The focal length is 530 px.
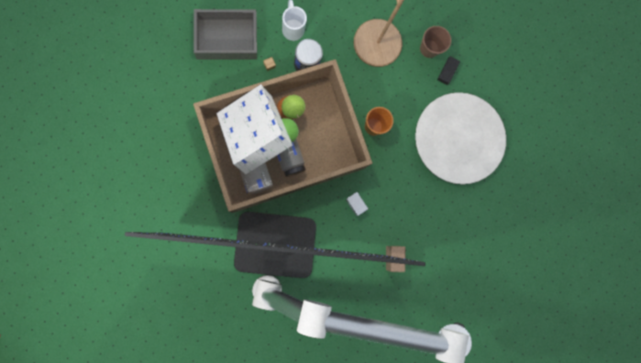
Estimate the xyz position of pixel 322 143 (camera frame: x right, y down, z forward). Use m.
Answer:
(0.005, -0.110, 1.539)

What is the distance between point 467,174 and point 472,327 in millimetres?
437

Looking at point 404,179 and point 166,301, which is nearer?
point 166,301

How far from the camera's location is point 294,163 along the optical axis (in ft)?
4.786

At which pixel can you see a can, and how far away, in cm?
[307,54], 145.1 cm

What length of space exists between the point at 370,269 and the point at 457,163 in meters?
0.399

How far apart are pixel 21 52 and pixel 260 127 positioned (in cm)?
74.9

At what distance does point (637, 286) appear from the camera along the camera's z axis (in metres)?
1.586

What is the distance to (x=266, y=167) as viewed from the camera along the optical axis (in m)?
1.470

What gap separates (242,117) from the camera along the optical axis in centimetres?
138.0

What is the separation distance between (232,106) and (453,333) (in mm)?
783

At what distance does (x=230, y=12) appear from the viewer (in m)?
1.498

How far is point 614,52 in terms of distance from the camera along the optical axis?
5.427 feet

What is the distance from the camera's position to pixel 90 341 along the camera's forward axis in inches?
56.24

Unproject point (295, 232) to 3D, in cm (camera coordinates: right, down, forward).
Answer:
(-7.0, 14.3, 149.9)

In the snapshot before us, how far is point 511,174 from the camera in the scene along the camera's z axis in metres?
1.585

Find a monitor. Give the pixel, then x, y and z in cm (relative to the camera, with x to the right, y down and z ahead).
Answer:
(274, 234), at (-12.9, 14.8, 149.3)

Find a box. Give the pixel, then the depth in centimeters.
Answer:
(253, 129), 134.5 centimeters

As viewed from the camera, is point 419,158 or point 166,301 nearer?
point 166,301
